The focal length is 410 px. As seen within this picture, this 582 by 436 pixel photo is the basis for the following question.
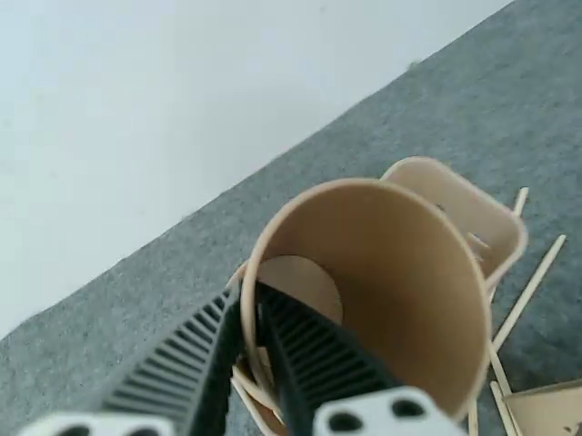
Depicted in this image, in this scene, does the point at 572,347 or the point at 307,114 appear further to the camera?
the point at 307,114

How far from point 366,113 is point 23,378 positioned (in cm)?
35.1

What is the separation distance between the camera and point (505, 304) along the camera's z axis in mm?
292

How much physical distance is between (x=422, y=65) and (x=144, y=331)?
32.8 cm

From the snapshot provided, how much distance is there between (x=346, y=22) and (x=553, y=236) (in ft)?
0.766

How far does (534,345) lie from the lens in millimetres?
281

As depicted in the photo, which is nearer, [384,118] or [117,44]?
[117,44]

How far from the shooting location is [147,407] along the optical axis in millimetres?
78

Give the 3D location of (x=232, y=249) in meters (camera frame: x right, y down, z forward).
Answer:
(-0.039, 0.032, 0.341)

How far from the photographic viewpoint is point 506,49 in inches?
14.64

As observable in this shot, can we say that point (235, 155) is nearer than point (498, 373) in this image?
No

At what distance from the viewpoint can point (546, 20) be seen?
0.379 meters

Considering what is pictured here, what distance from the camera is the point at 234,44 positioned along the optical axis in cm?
31.8

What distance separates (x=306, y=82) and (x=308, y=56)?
0.071 ft

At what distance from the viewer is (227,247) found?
0.342 metres

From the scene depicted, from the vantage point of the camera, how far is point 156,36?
0.286m

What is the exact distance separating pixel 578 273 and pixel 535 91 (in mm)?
158

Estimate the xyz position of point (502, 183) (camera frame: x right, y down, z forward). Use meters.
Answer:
(0.174, -0.021, 0.324)

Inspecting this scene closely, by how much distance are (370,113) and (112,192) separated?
0.765ft

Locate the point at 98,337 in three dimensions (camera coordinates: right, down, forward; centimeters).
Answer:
(-14.2, 9.9, 32.6)

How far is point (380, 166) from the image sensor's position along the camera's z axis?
342 millimetres
